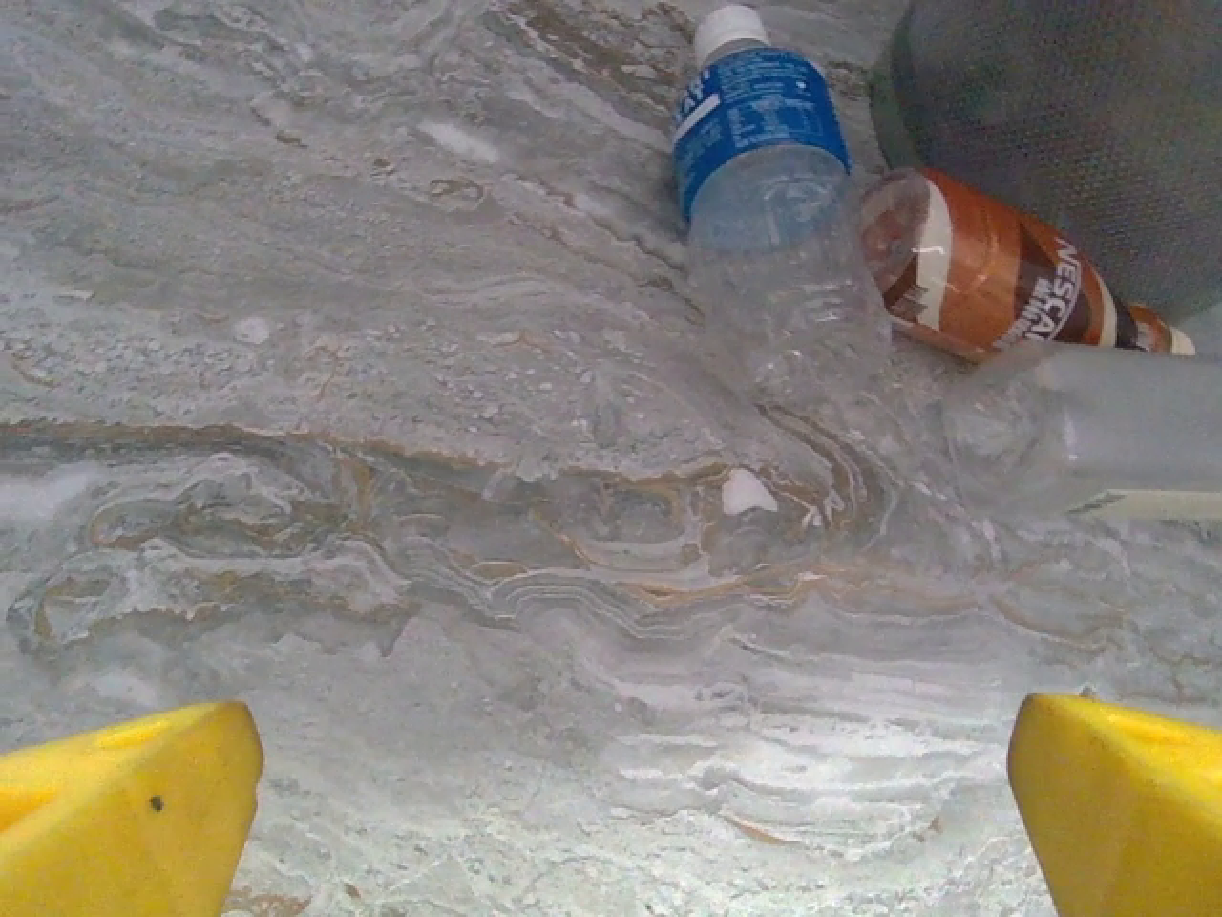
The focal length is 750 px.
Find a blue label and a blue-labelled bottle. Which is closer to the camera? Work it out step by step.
Blue label: pixel (760, 96), depth ≈ 26.6 cm
Blue-labelled bottle: pixel (791, 300), depth ≈ 24.2 cm
Comparison: 24.2 < 26.6
Closer to the camera: blue-labelled bottle
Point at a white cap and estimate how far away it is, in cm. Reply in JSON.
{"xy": [722, 27], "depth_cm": 30.0}
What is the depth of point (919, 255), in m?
0.26
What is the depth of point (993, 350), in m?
0.29
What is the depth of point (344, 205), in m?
0.28
